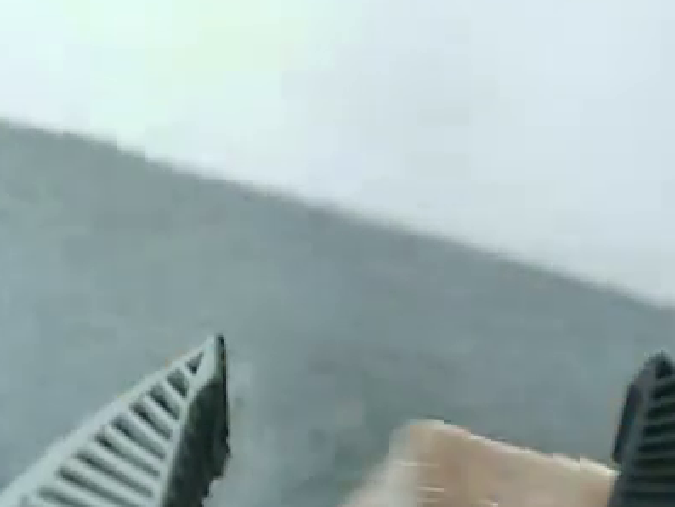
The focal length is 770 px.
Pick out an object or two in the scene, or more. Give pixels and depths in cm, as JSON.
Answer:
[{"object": "pale wall", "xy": [444, 31], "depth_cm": 40.9}]

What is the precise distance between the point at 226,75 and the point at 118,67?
0.221ft

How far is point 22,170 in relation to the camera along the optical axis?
1.290 ft

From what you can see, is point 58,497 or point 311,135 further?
point 311,135

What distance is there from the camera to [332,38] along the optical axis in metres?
0.425

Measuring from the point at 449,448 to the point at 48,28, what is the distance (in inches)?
13.53

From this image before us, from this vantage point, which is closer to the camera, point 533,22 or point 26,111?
point 533,22

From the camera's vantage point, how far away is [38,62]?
0.462 metres

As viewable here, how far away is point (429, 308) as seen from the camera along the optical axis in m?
0.451

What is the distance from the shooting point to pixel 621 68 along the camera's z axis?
1.354 feet

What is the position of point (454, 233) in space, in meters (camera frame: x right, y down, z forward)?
(0.073, -0.012, 0.488)

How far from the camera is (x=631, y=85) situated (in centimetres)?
42.2

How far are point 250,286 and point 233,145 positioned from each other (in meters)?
0.130

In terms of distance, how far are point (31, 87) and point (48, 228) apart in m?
0.136

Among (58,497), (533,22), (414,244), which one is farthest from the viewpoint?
(414,244)

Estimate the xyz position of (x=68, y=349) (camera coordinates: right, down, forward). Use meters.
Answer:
(-0.126, 0.045, 0.357)

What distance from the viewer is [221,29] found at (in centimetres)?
43.2

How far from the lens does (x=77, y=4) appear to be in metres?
0.431
